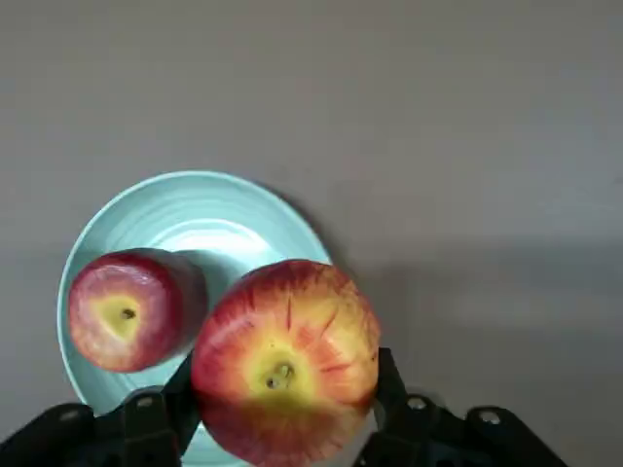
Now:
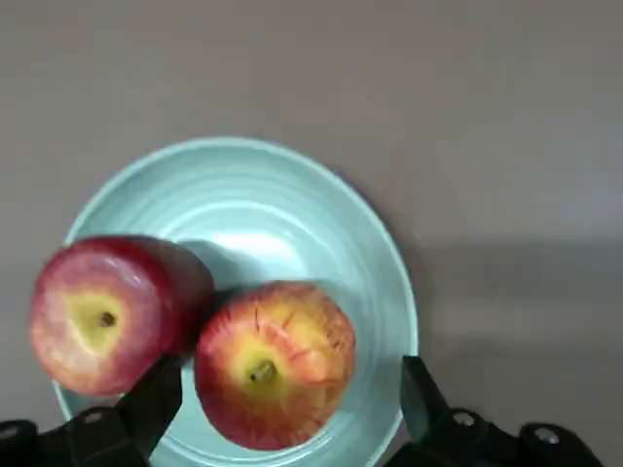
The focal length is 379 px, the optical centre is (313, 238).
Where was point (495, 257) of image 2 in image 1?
[420, 267]
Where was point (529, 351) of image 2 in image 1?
[443, 344]
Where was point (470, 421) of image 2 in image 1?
on the gripper
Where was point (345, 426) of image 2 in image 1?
hidden
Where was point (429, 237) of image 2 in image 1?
[367, 249]
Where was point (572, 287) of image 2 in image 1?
[480, 293]
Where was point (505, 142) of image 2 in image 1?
[432, 172]
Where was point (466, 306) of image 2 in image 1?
[395, 307]
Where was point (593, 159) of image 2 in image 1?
[500, 189]
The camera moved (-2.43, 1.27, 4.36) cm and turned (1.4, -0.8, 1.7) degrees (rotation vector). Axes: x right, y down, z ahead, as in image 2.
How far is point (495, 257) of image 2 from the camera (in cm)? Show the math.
In image 1: (420, 267)
Lens distortion: small
Corrected for the turn = (420, 267) rotated by (-1.4, 0.8, -1.7) degrees = (427, 273)
Shift in x = 427 - 495 = -68 px
Pixels from centre = 427 - 313 = 114 px
Depth = (focal length * move right - pixels from centre * move ahead) / shift = (379 * (-2.43) - 114 * 4.36) / (-68) = (-920.97 - 497.04) / (-68) = -1418.01 / (-68) = 20.9 cm
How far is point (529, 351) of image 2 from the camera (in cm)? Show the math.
In image 1: (443, 344)
Lens distortion: small
Corrected for the turn = (443, 344) rotated by (-1.4, 0.8, -1.7) degrees = (453, 351)
Shift in x = 453 - 529 = -76 px
Pixels from centre = 453 - 313 = 140 px
Depth = (focal length * move right - pixels from centre * move ahead) / shift = (379 * (-2.43) - 140 * 4.36) / (-76) = (-920.97 - 610.4) / (-76) = -1531.37 / (-76) = 20.1 cm
